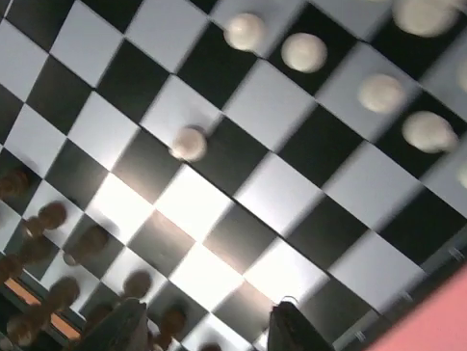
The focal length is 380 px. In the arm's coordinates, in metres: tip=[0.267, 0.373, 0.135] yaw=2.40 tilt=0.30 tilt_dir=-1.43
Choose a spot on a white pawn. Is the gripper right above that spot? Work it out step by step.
White pawn: at (426, 130)
Where the gripper would land: (260, 201)
Offset right in the image ≈ 0.070 m
Offset up in the image ≈ 0.040 m
Image right, in the arm's axes = (cos(yaw), sin(yaw)) = (cos(2.40), sin(2.40)) = (-0.737, 0.675)
Image up, in the arm's axes = (-sin(yaw), cos(yaw)) = (-0.675, -0.737)
Move = offset right × image right + offset up × image up = 0.070 × (-0.737, 0.675) + 0.040 × (-0.675, -0.737) = (-0.079, 0.018) m
New position = tip + move = (0.267, 0.373) + (-0.079, 0.018) = (0.188, 0.391) m
Length of the move = √((-0.079)² + 0.018²) = 0.081 m
Lined up (within 0.02 m)? 0.081 ≥ 0.02, so no
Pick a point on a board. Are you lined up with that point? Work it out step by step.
Board: at (308, 206)
Where the gripper would land: (260, 201)
Offset right in the image ≈ 0.023 m
Offset up in the image ≈ 0.000 m
Image right, in the arm's axes = (cos(yaw), sin(yaw)) = (cos(2.40), sin(2.40)) = (-0.737, 0.675)
Image up, in the arm's axes = (-sin(yaw), cos(yaw)) = (-0.675, -0.737)
Move = offset right × image right + offset up × image up = 0.023 × (-0.737, 0.675) + 0.000 × (-0.675, -0.737) = (-0.017, 0.016) m
New position = tip + move = (0.267, 0.373) + (-0.017, 0.016) = (0.250, 0.389) m
Length of the move = √((-0.017)² + 0.016²) = 0.023 m
Lined up (within 0.02 m)? 0.023 ≥ 0.02, so no
